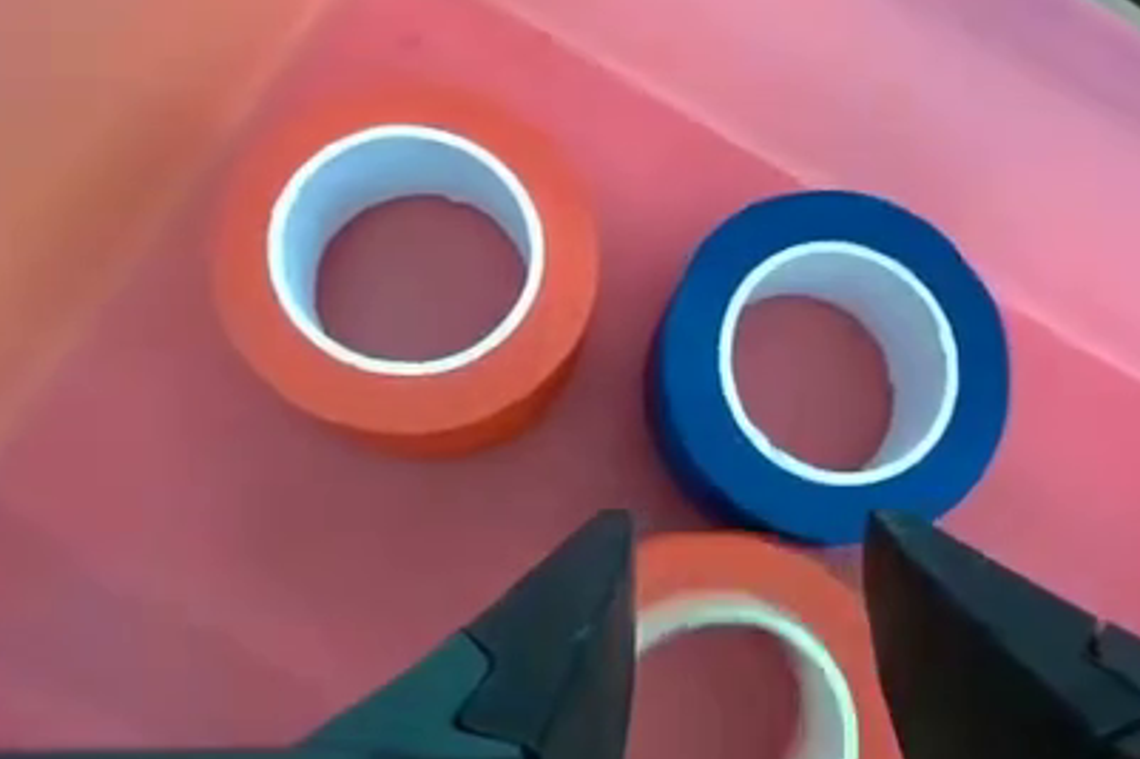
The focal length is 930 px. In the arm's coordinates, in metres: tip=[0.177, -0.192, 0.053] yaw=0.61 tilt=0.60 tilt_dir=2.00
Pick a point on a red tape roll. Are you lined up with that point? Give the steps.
Red tape roll: pixel (407, 140)
Going straight down, the gripper lands at: (711, 581)
Offset right in the image ≈ -0.054 m
Offset up in the image ≈ 0.073 m
Image right, in the arm's axes = (cos(yaw), sin(yaw)) = (cos(0.61), sin(0.61)) = (0.820, 0.573)
Image up, in the arm's axes = (-sin(yaw), cos(yaw)) = (-0.573, 0.820)
Move = offset right · image right + offset up · image up = -0.054 · (0.820, 0.573) + 0.073 · (-0.573, 0.820) = (-0.086, 0.029) m
New position = tip + move = (0.177, -0.192) + (-0.086, 0.029) = (0.091, -0.163) m
Distance to move = √((-0.086)² + 0.029²) = 0.091 m
Lined up (within 0.02 m)? 0.091 ≥ 0.02, so no
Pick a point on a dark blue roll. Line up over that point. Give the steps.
Dark blue roll: pixel (837, 248)
Going straight down, the gripper lands at: (711, 581)
Offset right in the image ≈ 0.022 m
Offset up in the image ≈ 0.059 m
Image right, in the arm's axes = (cos(yaw), sin(yaw)) = (cos(0.61), sin(0.61)) = (0.820, 0.573)
Image up, in the arm's axes = (-sin(yaw), cos(yaw)) = (-0.573, 0.820)
Move = offset right · image right + offset up · image up = 0.022 · (0.820, 0.573) + 0.059 · (-0.573, 0.820) = (-0.016, 0.061) m
New position = tip + move = (0.177, -0.192) + (-0.016, 0.061) = (0.161, -0.131) m
Distance to move = √((-0.016)² + 0.061²) = 0.063 m
Already lined up (within 0.02 m)? 0.063 ≥ 0.02, so no
